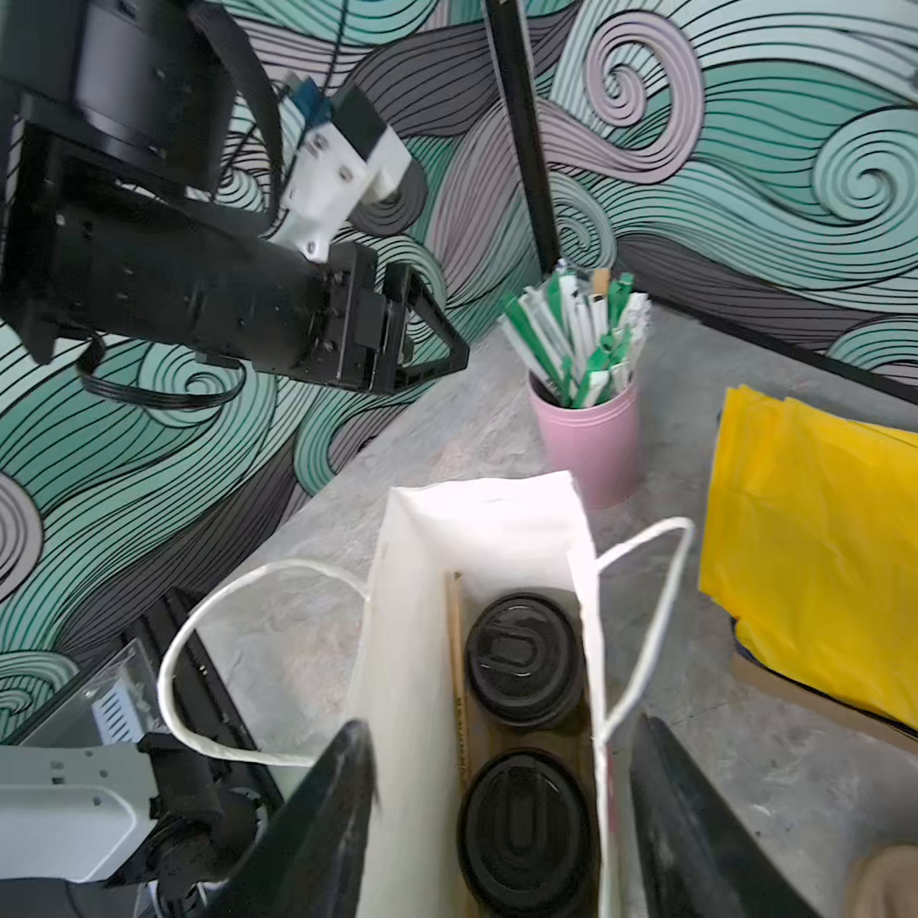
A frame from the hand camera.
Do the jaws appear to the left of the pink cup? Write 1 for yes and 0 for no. 1
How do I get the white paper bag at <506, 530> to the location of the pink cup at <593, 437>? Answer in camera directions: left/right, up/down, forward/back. right by 8.5 cm, up by 6.1 cm, forward by 14.9 cm
